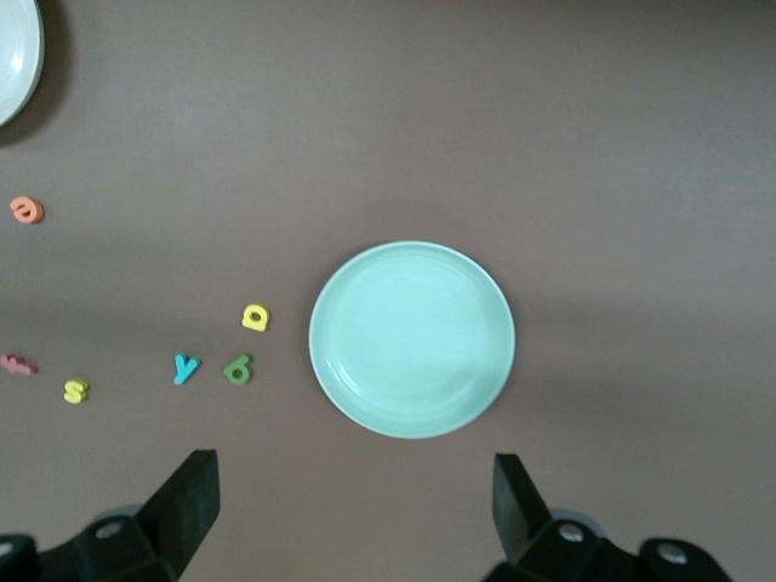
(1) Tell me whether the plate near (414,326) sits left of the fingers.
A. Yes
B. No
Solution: B
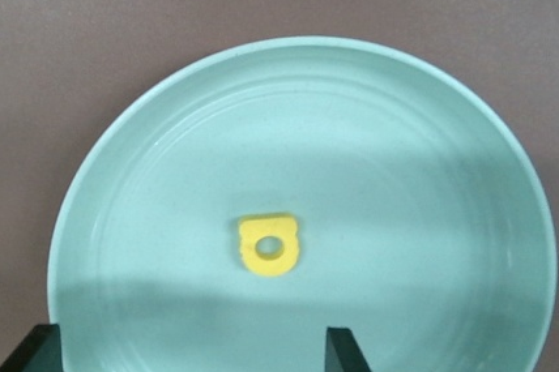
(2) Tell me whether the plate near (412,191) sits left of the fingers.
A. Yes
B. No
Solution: B
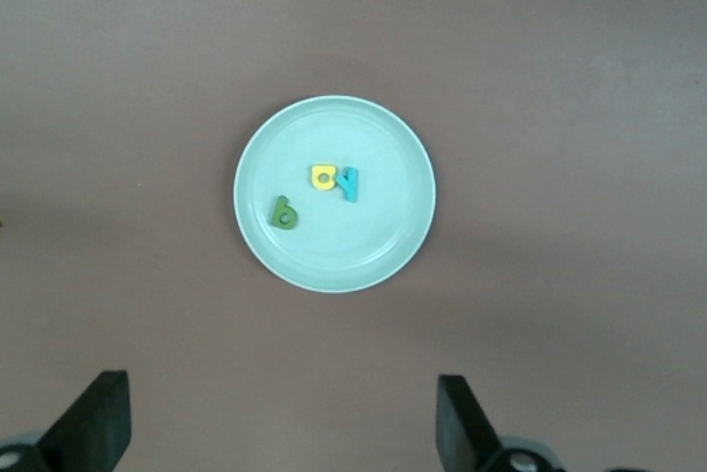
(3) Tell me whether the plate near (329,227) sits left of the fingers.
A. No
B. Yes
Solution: A
